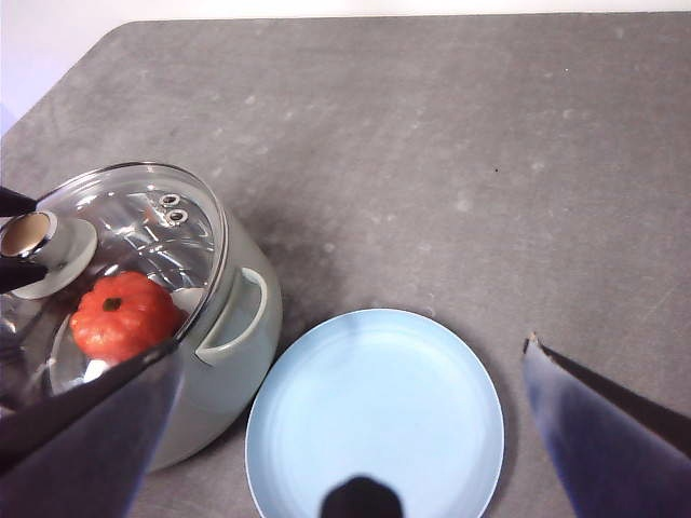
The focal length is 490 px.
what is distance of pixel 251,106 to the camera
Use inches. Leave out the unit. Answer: 27.1
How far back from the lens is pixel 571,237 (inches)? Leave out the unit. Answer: 17.6
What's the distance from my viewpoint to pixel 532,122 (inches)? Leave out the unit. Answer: 21.3
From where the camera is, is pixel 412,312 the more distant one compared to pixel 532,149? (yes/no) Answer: No
